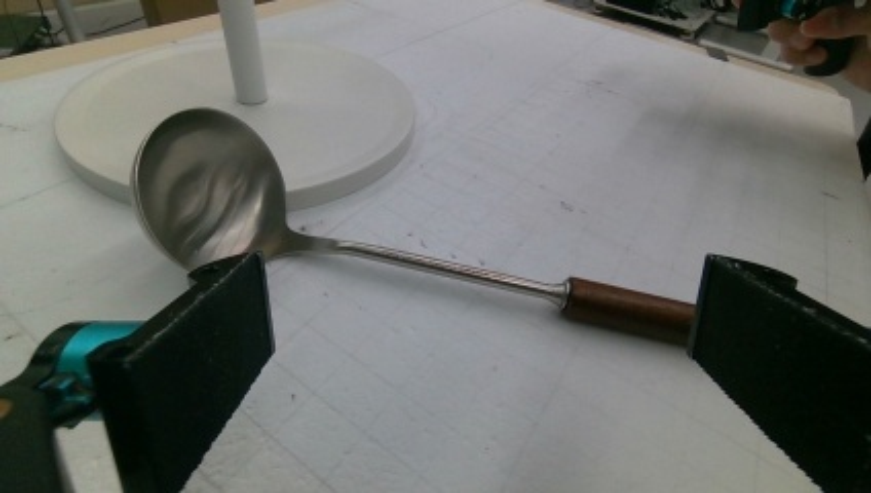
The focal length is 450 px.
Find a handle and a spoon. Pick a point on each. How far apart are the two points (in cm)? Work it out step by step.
Handle: pixel (639, 313), depth ≈ 18.9 cm
Spoon: pixel (206, 181), depth ≈ 18.0 cm
Difference in the image plane ≈ 18.8 cm
Depth difference = 18.9 - 18.0 = 0.9 cm
Total distance = √(difference in the image plane² + depth difference²) = √(18.8² + 0.9²) = 18.8 cm
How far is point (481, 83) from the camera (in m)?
0.369
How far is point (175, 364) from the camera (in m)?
0.064
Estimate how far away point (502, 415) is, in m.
0.161
